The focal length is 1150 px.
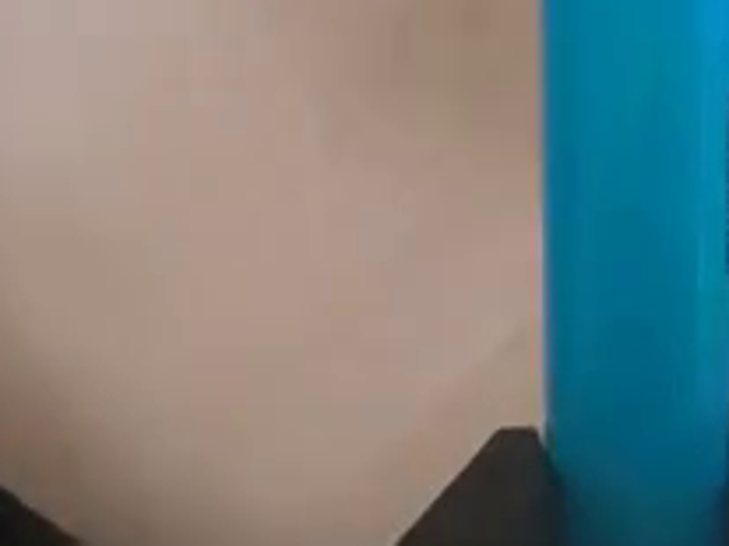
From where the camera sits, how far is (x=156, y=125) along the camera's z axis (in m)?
0.170

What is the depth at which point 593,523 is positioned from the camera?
0.292ft

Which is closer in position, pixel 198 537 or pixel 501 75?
pixel 501 75

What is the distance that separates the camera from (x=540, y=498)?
8.7cm

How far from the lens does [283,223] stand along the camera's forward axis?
0.567ft

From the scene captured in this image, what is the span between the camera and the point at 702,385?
85mm

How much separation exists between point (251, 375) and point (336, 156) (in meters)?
0.040

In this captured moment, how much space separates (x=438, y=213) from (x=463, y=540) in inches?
3.68

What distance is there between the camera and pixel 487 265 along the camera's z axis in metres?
0.170

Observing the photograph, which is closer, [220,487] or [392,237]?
[392,237]

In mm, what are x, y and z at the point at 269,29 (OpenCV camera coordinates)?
(-13, -34, 161)

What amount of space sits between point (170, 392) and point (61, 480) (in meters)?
0.028

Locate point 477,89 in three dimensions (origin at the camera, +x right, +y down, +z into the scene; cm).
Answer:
(1.6, -2.6, 15.9)

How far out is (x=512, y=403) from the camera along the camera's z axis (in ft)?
0.587

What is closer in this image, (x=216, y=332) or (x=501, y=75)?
(x=501, y=75)

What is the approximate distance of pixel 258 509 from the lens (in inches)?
7.67

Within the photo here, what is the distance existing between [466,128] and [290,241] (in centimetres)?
3.2
